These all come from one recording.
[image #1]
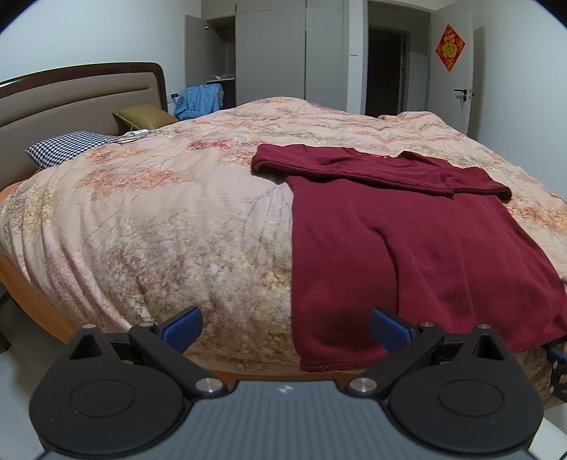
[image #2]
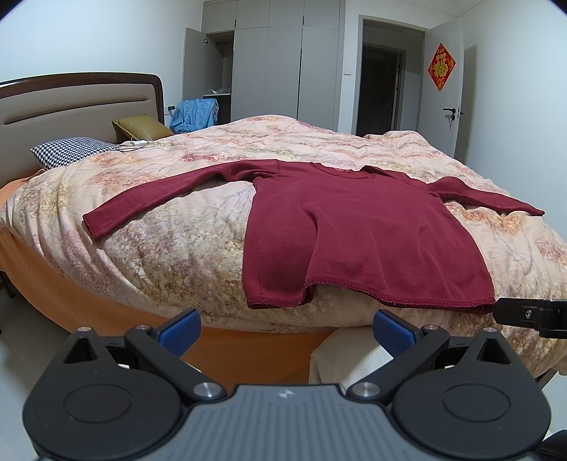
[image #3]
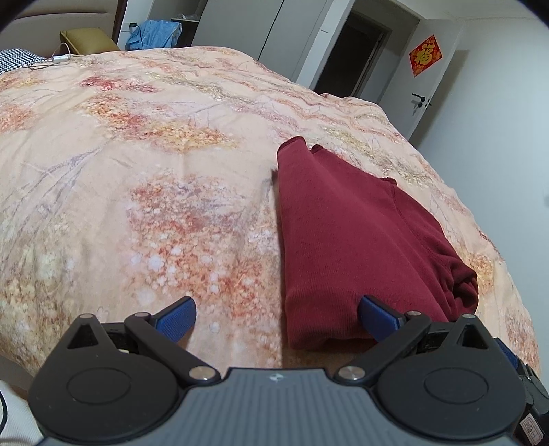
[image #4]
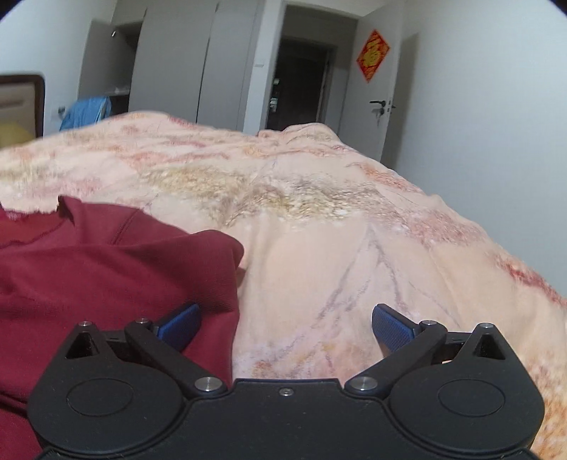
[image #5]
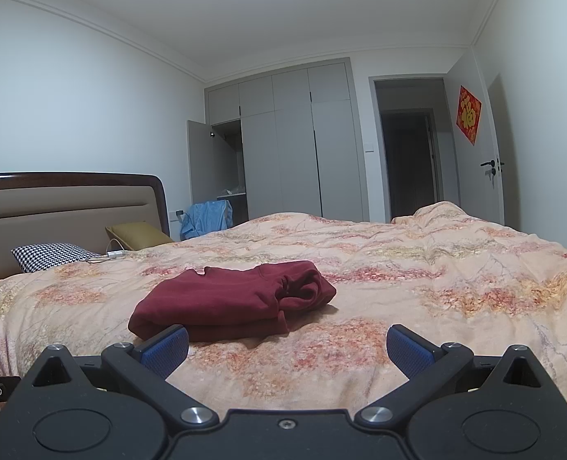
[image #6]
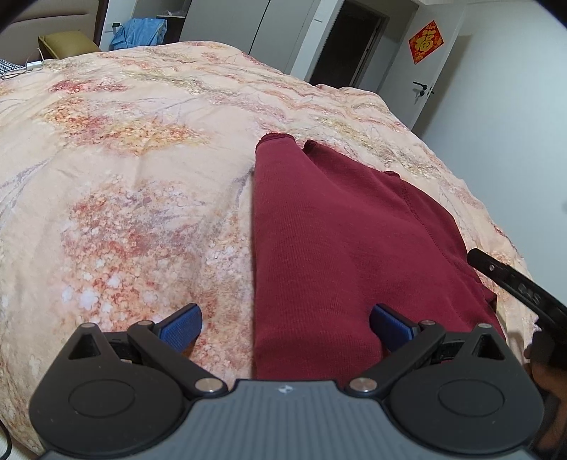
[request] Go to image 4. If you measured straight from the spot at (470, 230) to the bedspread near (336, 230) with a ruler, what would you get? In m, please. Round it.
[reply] 0.21 metres
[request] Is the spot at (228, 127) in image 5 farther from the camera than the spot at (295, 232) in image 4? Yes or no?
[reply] yes
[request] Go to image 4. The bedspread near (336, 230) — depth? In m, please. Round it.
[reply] 0.24 metres
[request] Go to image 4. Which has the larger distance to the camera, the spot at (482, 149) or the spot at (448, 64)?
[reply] the spot at (448, 64)
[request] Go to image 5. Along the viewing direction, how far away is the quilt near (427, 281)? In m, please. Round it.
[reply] 0.47 metres
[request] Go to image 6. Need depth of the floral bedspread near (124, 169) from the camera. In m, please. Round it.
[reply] 0.20 metres
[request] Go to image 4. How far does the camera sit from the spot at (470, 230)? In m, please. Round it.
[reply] 0.30 metres
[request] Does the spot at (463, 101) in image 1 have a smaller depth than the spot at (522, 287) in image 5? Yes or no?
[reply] no
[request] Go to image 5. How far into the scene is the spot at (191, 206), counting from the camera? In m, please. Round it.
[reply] 3.12 metres
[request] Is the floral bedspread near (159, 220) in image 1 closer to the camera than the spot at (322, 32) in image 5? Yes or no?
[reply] yes
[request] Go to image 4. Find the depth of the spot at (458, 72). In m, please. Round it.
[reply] 1.30 metres
